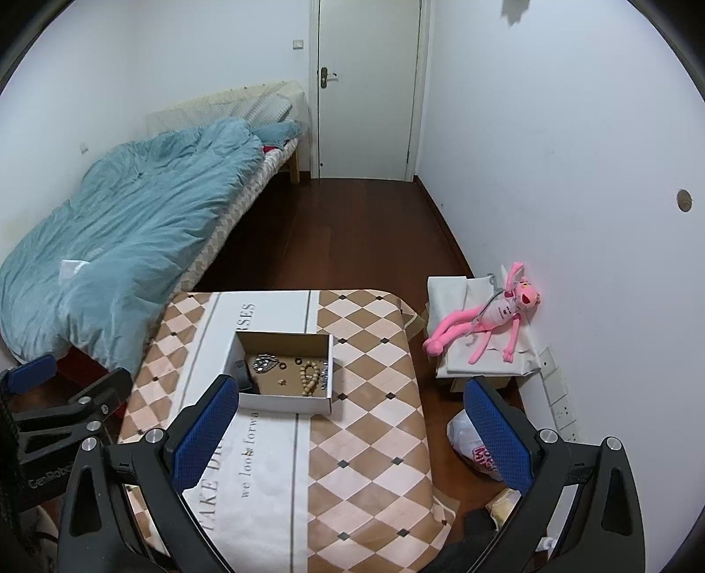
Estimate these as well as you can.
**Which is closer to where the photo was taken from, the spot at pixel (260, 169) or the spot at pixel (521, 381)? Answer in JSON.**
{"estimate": "spot at pixel (521, 381)"}

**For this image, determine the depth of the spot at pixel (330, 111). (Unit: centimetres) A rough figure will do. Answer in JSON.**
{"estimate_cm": 182}

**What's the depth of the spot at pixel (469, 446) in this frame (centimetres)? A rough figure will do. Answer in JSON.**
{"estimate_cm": 66}

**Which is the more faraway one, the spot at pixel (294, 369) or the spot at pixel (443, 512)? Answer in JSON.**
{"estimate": "spot at pixel (294, 369)"}

